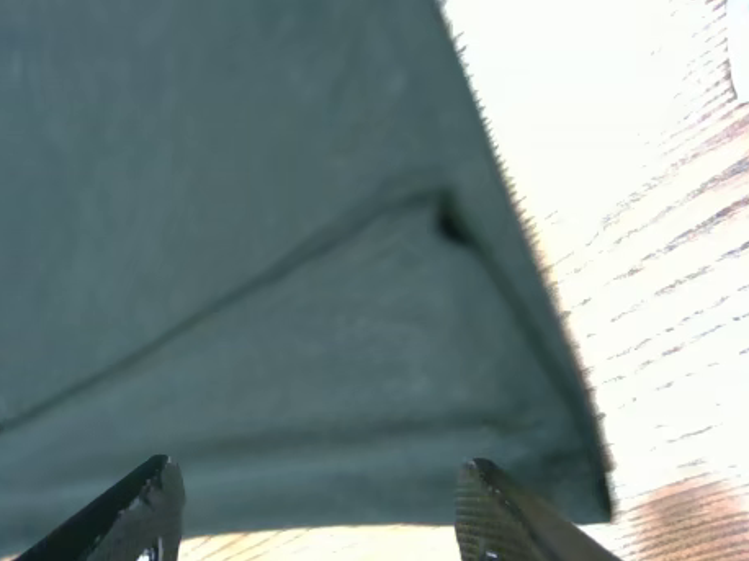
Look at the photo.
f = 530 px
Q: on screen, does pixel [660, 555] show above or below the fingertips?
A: Pixel [660, 555] appears below the fingertips in the shot.
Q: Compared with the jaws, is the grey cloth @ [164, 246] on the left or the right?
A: My answer: left.
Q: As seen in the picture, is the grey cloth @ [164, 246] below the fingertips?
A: No.
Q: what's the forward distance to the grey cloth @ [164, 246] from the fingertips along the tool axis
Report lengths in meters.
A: The grey cloth @ [164, 246]: 0.183 meters.
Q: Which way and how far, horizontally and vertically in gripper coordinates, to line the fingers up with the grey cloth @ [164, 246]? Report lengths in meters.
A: The gripper should go 0.079 meters left and 0.021 meters down.
